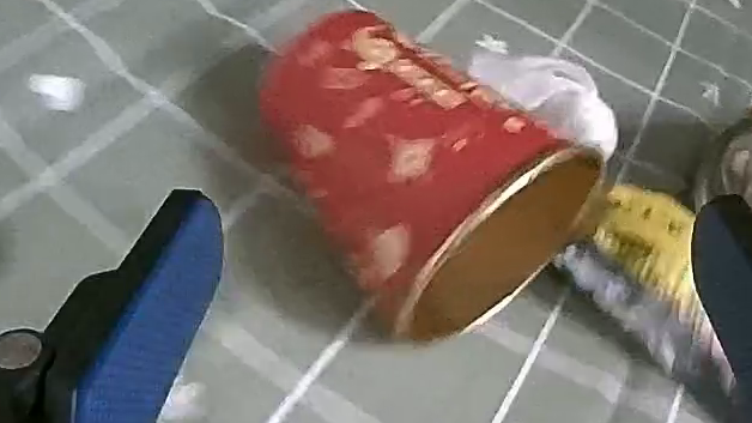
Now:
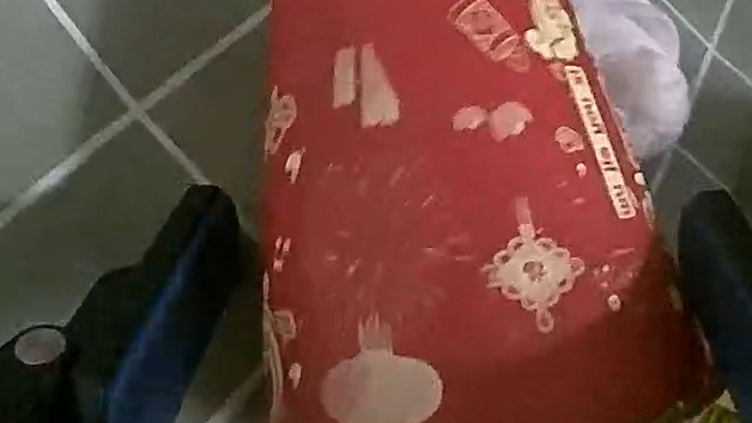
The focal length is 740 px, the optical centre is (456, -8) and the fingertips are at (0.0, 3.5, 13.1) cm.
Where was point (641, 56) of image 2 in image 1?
[568, 95]
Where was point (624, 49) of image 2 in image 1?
[556, 94]
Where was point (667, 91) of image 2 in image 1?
[589, 112]
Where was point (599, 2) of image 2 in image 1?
[532, 69]
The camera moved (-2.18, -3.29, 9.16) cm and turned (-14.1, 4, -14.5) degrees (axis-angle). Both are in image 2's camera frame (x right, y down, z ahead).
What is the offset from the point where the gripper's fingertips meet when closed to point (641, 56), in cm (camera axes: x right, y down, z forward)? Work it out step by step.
Match in image 1: (568, 95)
Lens distortion: small
With the camera's turn undone = (568, 95) rotated by (14.1, -4, 14.5) degrees = (509, -68)
Disparity in x = 509 - 641 = -132 px
Pixels from centre = 509 - 456 = 53 px
Depth = (focal length × move right - pixels from centre × move ahead) / disparity = (740 × (-2.18) - 53 × 9.16) / (-132) = (-1613.2 - 485.48) / (-132) = -2098.68 / (-132) = 15.9 cm
Right of the camera = (x - centre x) × depth / focal length = (641 - 456) × 15.9 / 740 = 4.0 cm
Down from the camera = (y - centre y) × depth / focal length = (56 - (-8)) × 15.9 / 740 = 1.4 cm
Offset = (right, down, depth) - fingertips = (4.0, 1.4, 15.9) - (0.0, 3.5, 13.1) = (4.0, -2.1, 2.8) cm
Is that point where the fingertips would close? no
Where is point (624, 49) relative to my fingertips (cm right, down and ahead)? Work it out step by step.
Match in image 1: (556, 94)
Lens distortion: small
With the camera's turn undone = (556, 94) rotated by (14.1, -4, 14.5) degrees = (498, -72)
Disparity in x = 498 - 624 = -126 px
Pixels from centre = 498 - 456 = 42 px
Depth = (focal length × move right - pixels from centre × move ahead) / disparity = (740 × (-2.18) - 42 × 9.16) / (-126) = (-1613.2 - 384.72) / (-126) = -1997.92 / (-126) = 15.9 cm
Right of the camera = (x - centre x) × depth / focal length = (624 - 456) × 15.9 / 740 = 3.6 cm
Down from the camera = (y - centre y) × depth / focal length = (49 - (-8)) × 15.9 / 740 = 1.2 cm
Offset = (right, down, depth) - fingertips = (3.6, 1.2, 15.9) - (0.0, 3.5, 13.1) = (3.6, -2.3, 2.8) cm
Is that point where the fingertips would close? no
